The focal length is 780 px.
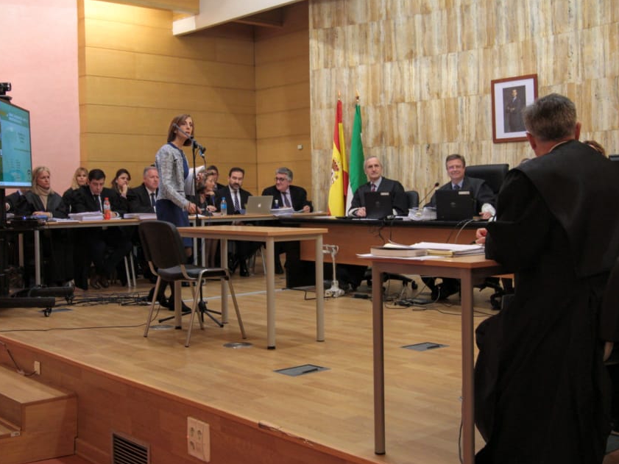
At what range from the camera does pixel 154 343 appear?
14.6 ft

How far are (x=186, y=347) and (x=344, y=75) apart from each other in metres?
5.62

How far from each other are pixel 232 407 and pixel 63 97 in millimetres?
7822

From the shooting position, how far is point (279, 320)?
523 centimetres

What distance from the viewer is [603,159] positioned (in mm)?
2172

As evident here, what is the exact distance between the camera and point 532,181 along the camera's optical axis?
2.08 m

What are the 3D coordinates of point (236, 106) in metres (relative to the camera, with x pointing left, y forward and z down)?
(1.05, 11.25, -1.82)

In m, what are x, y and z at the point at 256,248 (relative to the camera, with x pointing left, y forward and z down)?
(0.60, 8.91, 0.19)

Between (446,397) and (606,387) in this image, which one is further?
(446,397)

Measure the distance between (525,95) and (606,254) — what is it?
5725 millimetres

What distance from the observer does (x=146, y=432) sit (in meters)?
3.32

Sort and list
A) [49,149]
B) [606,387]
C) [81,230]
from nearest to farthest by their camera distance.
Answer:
[606,387] → [81,230] → [49,149]

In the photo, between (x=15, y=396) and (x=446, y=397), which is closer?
(x=446, y=397)

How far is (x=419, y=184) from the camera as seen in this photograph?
8.55 m

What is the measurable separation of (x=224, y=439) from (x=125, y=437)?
745 millimetres

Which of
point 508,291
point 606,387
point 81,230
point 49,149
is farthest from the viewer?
point 49,149

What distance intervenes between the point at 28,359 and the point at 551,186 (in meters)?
3.29

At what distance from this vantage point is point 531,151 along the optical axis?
7405mm

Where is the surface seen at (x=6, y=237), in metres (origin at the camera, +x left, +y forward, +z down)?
(2.20, 5.66, 0.04)

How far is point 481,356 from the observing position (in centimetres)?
229

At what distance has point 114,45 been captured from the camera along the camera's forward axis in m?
9.93

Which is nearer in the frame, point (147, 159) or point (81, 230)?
point (81, 230)

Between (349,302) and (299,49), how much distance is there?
18.0 ft
